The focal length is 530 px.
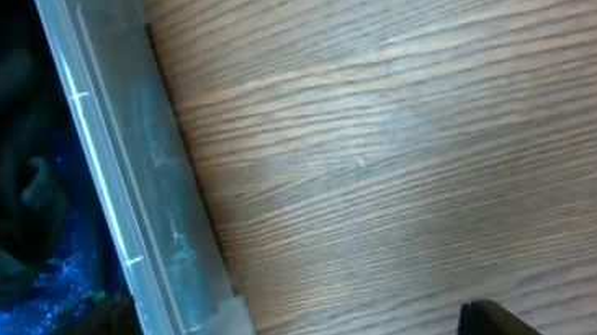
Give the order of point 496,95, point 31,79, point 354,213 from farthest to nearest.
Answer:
1. point 354,213
2. point 496,95
3. point 31,79

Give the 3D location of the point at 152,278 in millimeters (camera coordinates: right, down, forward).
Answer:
(-68, 51, 251)

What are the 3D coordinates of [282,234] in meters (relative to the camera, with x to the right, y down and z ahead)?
(-0.011, 0.046, 0.370)

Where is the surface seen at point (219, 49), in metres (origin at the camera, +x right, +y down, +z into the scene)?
(-0.054, -0.082, 0.365)

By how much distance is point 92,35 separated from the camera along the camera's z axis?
0.286 meters

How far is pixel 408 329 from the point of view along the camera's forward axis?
357mm

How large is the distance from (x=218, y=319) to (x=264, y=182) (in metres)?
0.094

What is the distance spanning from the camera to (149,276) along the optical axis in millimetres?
250

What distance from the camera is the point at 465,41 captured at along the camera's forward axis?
327mm

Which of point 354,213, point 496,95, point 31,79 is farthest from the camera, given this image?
point 354,213

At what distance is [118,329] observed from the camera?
0.090 metres

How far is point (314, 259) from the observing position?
36.6 cm

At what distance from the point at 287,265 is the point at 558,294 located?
17.3cm

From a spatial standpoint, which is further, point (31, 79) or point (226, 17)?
point (226, 17)

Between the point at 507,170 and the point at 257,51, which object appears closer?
the point at 507,170

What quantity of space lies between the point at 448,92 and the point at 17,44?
250 mm

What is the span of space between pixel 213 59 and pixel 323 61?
0.078 meters

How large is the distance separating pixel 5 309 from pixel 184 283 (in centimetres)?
9.1

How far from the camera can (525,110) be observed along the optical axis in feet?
1.064

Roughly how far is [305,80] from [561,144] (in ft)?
0.541

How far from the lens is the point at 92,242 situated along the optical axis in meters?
0.281

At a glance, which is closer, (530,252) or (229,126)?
(530,252)

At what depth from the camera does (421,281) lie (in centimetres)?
35.2
